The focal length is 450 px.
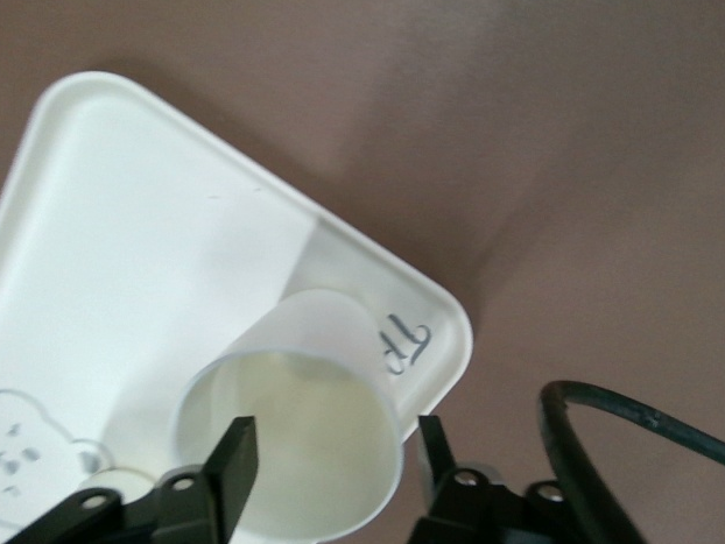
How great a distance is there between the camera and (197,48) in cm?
18.9

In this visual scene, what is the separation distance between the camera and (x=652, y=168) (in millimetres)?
190

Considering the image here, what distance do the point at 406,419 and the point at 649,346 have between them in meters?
0.123

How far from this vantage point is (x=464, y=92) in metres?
0.187

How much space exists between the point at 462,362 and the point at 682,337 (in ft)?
0.349

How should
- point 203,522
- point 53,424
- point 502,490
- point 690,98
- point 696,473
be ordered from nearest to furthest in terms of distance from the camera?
point 203,522
point 502,490
point 690,98
point 696,473
point 53,424

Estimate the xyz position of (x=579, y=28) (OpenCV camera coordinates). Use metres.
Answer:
(0.086, -0.097, 0.176)

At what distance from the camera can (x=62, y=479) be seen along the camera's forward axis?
26.9 cm

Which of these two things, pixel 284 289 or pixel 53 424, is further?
pixel 53 424

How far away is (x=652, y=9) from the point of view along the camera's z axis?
0.173 metres

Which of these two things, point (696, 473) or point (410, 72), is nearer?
point (410, 72)

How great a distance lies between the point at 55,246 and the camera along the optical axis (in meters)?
0.219

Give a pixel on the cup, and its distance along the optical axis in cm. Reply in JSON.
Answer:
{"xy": [328, 339], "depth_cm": 14.9}

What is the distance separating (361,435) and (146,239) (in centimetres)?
13.4

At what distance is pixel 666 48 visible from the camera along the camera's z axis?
17.6 centimetres

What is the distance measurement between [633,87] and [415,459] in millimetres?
203

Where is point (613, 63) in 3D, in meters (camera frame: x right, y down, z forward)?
(0.101, -0.084, 0.179)

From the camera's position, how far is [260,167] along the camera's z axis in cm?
19.6
